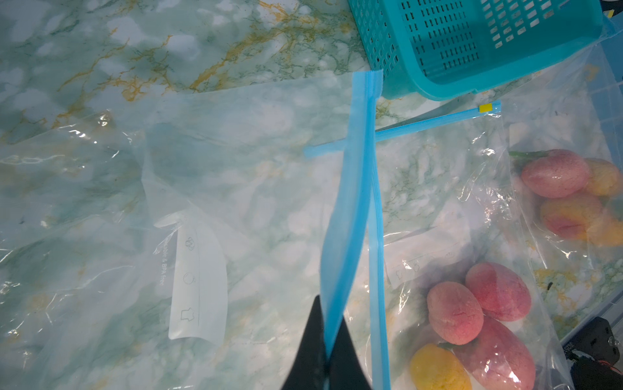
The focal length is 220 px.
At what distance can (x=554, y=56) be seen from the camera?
0.755 feet

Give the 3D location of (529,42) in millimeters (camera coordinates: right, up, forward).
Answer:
(274, 174, 286)

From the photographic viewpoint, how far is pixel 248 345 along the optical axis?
0.790 ft

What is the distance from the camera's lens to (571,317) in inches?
13.83

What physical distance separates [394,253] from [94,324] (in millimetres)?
327

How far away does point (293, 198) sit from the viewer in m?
0.260

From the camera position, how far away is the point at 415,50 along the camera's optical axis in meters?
0.301

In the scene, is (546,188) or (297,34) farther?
(546,188)

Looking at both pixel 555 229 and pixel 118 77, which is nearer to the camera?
pixel 118 77

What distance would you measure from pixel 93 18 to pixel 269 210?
0.257 meters

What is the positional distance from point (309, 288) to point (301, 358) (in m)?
0.210

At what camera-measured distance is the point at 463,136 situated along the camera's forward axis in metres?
0.319

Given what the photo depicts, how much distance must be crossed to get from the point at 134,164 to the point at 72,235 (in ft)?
0.268

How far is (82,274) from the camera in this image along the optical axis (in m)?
0.210

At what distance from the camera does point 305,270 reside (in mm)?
259

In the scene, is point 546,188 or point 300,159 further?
point 546,188

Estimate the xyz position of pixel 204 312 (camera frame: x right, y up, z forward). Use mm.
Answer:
(-125, -129, 233)

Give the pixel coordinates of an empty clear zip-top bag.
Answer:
(236, 161)
